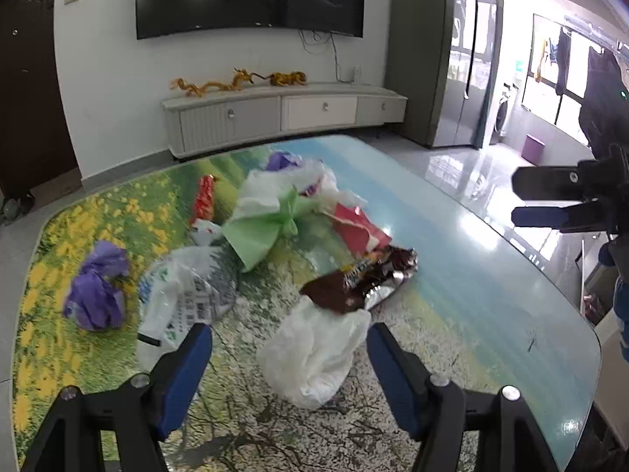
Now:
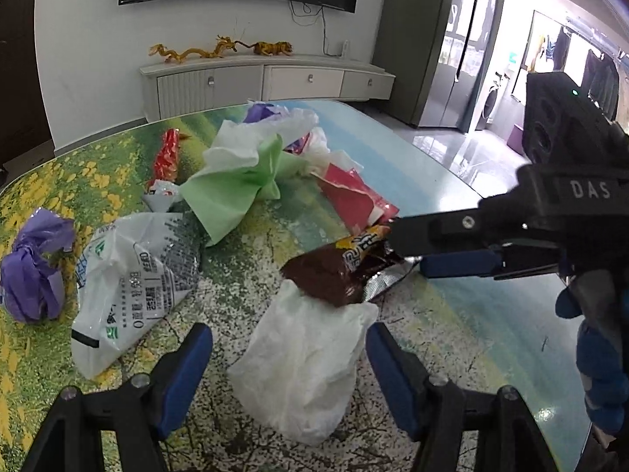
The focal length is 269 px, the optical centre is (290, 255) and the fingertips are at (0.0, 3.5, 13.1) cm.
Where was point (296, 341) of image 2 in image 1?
[306, 338]
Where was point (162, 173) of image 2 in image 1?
[201, 213]
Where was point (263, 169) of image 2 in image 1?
[283, 212]
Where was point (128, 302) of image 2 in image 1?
[183, 313]
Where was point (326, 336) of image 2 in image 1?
[330, 335]
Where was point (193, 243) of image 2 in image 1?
[231, 270]
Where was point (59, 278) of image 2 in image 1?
[121, 296]
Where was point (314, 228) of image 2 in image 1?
[326, 256]
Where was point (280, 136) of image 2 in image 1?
[295, 187]
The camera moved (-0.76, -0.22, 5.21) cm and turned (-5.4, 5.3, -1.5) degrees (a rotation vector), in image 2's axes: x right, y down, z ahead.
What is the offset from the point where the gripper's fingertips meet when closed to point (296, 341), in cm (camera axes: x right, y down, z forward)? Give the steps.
Match in image 1: (306, 338)
Lens distortion: small
Corrected for the turn = (306, 338) rotated by (5.4, -5.3, 1.5) degrees = (279, 311)
Parallax in y = 311 - 341 = -30 px
Pixels from centre = 311 - 255 = 56 px
Depth = (focal length * move down - pixels from centre * move ahead) / parallax = (269 * (-0.22) - 56 * 5.21) / (-30) = (-59.18 - 291.76) / (-30) = -350.94 / (-30) = 11.7 cm
Right of the camera ~ 0.3 cm
Down from the camera ~ 3.9 cm
Offset = (right, down, depth) - fingertips = (0.3, 3.9, 11.7) - (0.0, 3.5, 13.1) = (0.3, 0.4, -1.4) cm
Between the fingers? yes
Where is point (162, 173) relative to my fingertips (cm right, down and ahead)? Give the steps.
Match in image 1: (201, 213)
Lens distortion: too large to triangulate
Depth ~ 19.2 cm
Right of the camera ~ -10.3 cm
Down from the camera ~ -6.6 cm
Offset = (right, down, depth) - fingertips = (-10.3, -6.6, 19.2) - (0.0, 3.5, 13.1) = (-10.3, -10.1, 6.1) cm
Between the fingers? no
